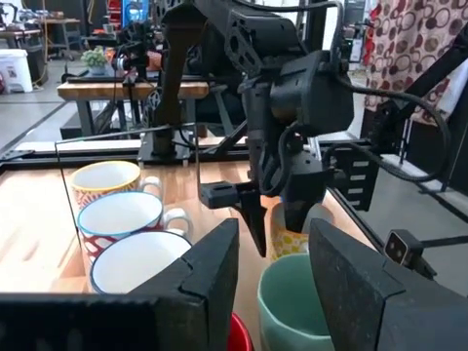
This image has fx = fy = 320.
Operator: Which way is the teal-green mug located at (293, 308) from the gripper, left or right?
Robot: Right
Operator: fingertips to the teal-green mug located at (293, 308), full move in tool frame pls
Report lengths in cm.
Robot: 3.3 cm to the right, then 17.0 cm down, then 15.0 cm forward
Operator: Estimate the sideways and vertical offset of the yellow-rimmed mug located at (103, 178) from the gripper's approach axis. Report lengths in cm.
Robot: 19.7 cm to the left, then 8.3 cm down
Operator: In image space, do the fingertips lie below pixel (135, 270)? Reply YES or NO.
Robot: NO
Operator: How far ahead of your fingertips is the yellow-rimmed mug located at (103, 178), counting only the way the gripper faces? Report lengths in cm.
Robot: 28.0 cm
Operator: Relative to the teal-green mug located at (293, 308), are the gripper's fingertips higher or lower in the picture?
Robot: Higher
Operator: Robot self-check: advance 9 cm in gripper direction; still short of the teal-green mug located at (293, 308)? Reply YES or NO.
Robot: YES
